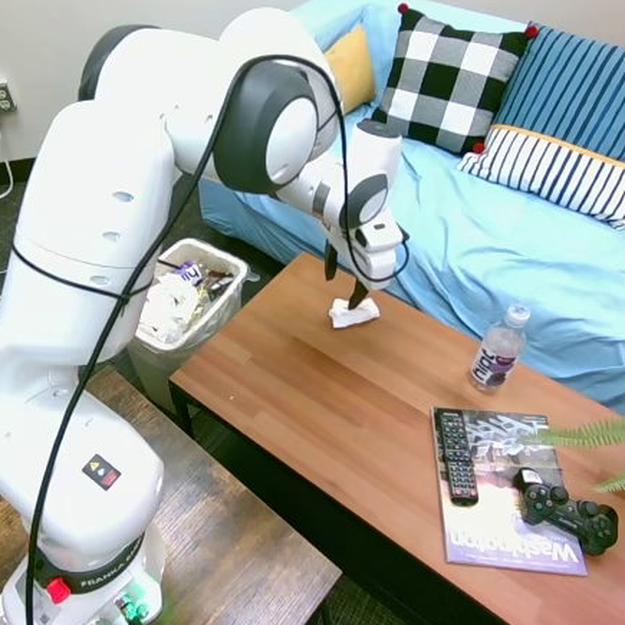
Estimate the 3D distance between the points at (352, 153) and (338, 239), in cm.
22.1
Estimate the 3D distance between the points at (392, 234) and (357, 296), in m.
0.154
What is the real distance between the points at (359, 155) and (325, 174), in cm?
5.9
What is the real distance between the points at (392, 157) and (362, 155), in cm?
5.7
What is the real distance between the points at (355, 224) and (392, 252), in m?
0.126
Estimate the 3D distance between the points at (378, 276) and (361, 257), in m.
0.047
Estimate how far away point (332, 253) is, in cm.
106.4
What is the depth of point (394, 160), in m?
0.851
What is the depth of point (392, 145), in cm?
83.2
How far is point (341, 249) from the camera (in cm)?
101.1
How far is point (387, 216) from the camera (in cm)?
92.4
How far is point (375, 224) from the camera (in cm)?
91.1
